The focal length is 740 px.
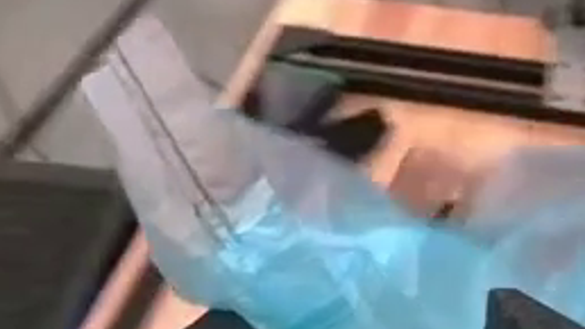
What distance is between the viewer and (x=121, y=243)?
0.923 m

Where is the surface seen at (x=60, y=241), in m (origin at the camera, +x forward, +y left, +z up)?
(0.914, 0.286, -0.096)

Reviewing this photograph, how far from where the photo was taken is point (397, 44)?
803mm

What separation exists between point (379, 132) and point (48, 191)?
19.52 inches

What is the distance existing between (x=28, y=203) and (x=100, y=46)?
1.437 metres

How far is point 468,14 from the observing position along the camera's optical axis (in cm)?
83.8

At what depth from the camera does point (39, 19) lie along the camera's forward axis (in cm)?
246.7

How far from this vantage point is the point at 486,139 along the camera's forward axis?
69.5 cm

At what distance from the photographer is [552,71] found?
72.3 cm

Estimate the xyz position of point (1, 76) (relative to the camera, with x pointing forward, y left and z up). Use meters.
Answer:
(2.248, 0.871, 0.263)

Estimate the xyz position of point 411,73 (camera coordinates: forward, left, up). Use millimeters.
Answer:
(763, -124, 93)

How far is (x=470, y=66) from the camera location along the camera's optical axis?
0.761 metres

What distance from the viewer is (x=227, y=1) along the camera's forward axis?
246.5 centimetres

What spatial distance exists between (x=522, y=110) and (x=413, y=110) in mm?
106

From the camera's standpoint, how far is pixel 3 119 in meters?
2.100

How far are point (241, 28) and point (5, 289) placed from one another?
63.01 inches
